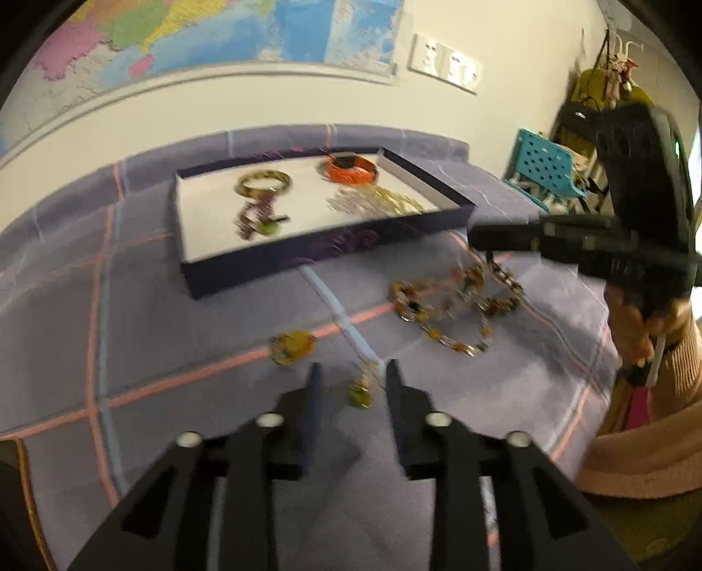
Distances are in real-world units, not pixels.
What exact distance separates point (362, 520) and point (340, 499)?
15 mm

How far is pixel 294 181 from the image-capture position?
0.970 feet

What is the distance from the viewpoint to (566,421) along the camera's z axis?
0.138m

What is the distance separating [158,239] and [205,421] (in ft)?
0.575

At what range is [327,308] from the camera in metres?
0.176

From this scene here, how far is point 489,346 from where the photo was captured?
0.581 feet

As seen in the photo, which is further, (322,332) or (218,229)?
(218,229)

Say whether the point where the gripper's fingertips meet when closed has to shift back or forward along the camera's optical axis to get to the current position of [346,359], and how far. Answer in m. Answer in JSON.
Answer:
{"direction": "forward", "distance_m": 0.023}

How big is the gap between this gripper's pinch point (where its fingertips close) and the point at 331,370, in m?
0.020

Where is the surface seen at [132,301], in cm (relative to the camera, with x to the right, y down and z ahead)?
(-15.9, -0.1, 14.7)

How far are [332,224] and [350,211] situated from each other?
0.115ft

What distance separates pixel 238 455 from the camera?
6.2 centimetres

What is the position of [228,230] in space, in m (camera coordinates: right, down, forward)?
(-0.109, -0.064, 0.214)

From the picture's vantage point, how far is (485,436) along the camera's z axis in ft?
0.227

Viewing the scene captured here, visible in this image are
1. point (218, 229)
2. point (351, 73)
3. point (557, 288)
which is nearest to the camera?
point (218, 229)

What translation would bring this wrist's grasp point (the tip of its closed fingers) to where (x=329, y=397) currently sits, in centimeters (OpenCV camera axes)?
(-1.2, 1.5, 0.5)

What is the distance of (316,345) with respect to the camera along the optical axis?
0.156 metres

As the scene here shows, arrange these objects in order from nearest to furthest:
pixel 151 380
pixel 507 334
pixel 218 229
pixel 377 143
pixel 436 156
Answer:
1. pixel 151 380
2. pixel 507 334
3. pixel 218 229
4. pixel 377 143
5. pixel 436 156

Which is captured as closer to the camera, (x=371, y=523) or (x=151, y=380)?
(x=371, y=523)

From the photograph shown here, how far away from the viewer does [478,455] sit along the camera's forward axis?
0.059 meters

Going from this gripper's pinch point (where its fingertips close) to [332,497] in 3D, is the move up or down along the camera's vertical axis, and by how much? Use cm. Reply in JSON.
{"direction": "down", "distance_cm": 5.5}

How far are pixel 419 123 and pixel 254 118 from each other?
357 millimetres

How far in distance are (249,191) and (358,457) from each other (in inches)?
10.31

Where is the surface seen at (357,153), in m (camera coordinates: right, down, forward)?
(0.008, -0.219, 0.350)

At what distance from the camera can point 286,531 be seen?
0.279 ft

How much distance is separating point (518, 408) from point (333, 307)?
5.69 inches

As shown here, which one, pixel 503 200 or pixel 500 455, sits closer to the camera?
pixel 500 455
